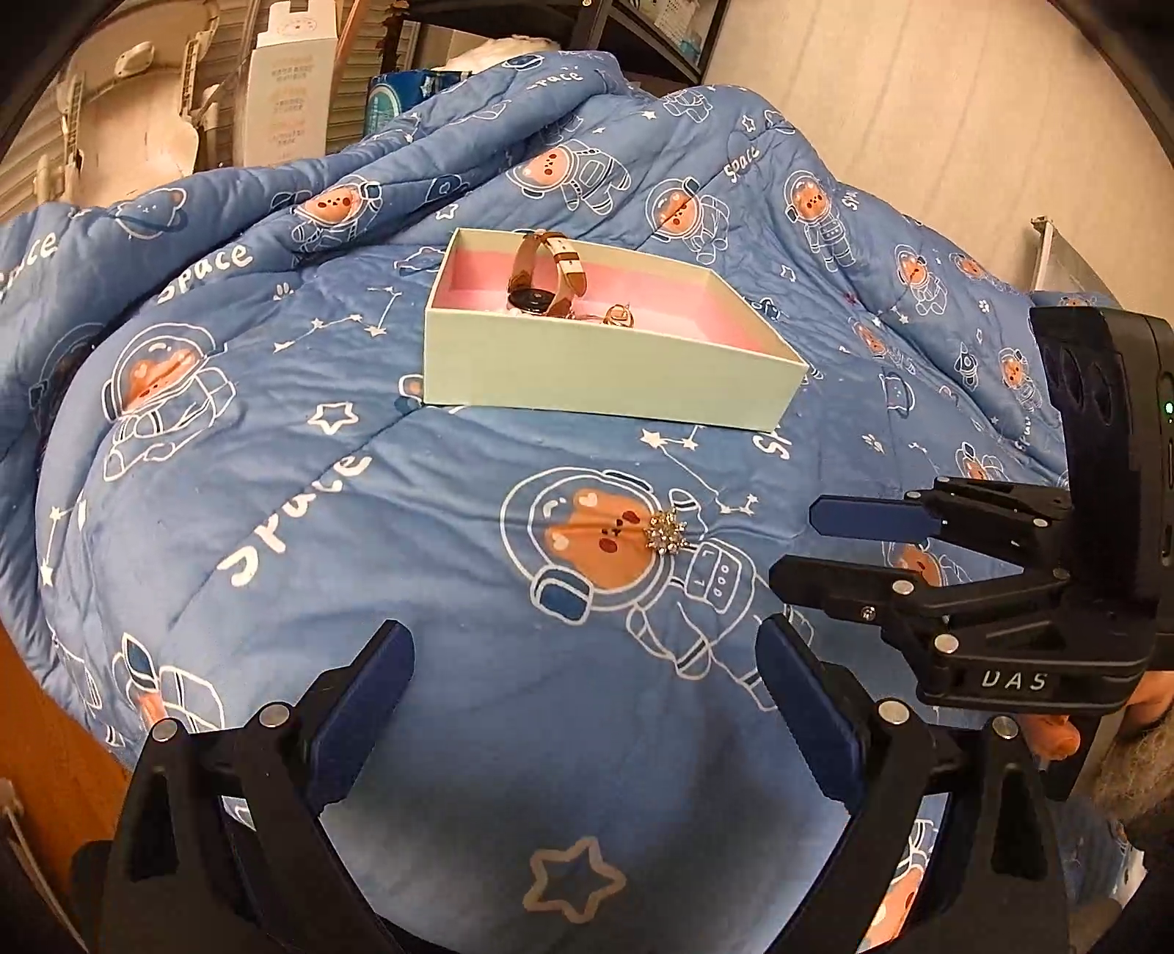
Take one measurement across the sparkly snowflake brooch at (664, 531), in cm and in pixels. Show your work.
Actual size ≈ 1.9 cm
Edges: (660, 510), (670, 554)
Size in the image = √((670 - 660)² + (554 - 510)²) = 45 px
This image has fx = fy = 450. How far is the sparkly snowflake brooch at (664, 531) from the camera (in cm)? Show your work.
Distance = focal length × actual size / size in the image = 450 × 1.9 / 45 = 19.0 cm
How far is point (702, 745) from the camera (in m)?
0.117
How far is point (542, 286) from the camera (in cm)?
30.1
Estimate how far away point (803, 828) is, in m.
0.100
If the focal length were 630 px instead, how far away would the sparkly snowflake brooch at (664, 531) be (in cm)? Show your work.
Distance = focal length × actual size / size in the image = 630 × 1.9 / 45 = 26.6 cm
